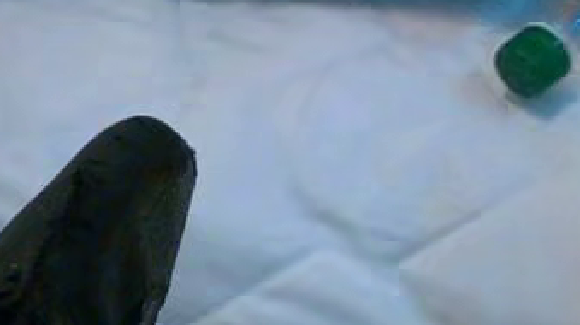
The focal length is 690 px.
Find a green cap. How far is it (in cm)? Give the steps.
Pixel: (532, 60)
Edge pixels: (503, 82), (561, 40)
Size in the image = sqrt((561 - 503)^2 + (82 - 40)^2) = 72 px
Real size ≈ 3.3 cm
Distance = focal length * real size / size in the image = 690 * 3.3 / 72 = 31.6 cm
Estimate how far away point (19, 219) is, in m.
0.070
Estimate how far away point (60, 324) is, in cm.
6.4
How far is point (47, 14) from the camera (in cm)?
41.7
